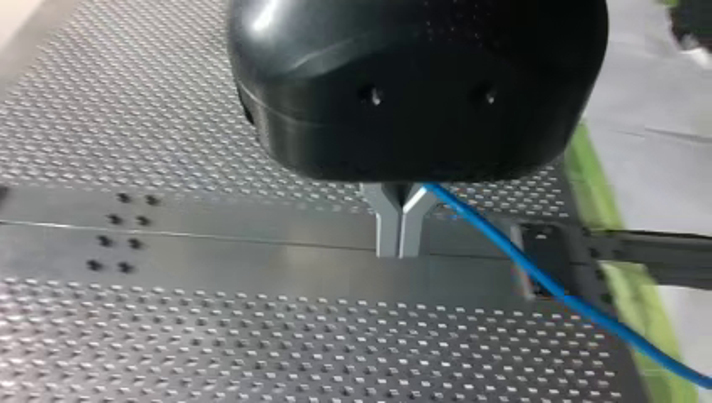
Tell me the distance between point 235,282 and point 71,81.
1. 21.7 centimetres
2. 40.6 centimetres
2.
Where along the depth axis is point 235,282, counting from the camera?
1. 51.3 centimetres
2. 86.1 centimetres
1.
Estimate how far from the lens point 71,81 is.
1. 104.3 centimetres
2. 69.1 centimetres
2.
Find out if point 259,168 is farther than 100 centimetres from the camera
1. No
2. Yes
1.
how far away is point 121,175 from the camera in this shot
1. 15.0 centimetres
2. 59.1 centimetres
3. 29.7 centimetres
2.
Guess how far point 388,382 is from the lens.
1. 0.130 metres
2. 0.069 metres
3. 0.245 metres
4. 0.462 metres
4.
